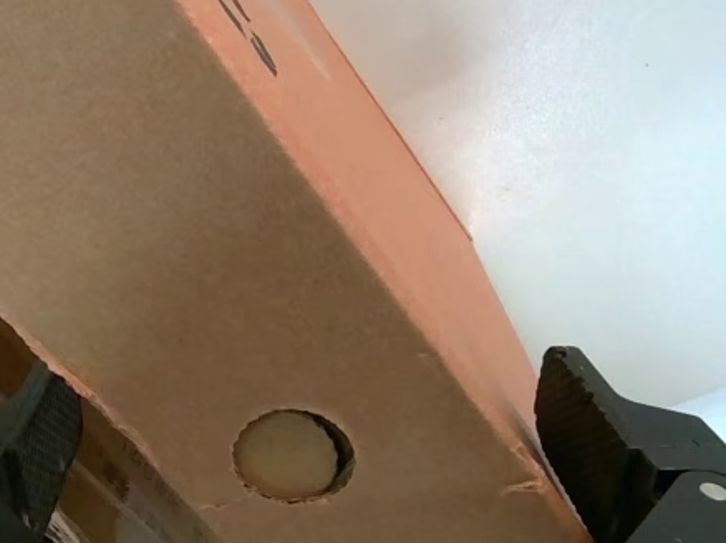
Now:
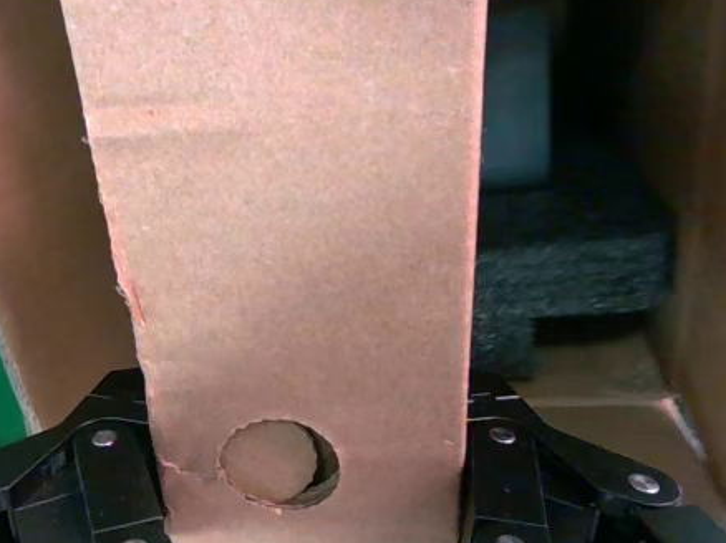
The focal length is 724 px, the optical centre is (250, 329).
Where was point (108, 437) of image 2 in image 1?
on the gripper
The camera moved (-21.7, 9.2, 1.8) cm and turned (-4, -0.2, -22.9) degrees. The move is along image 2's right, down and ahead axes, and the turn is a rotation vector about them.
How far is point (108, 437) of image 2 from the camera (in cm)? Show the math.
Same point in image 1: it moves with the camera, so can't triangulate
Estimated depth ≈ 12.4 cm
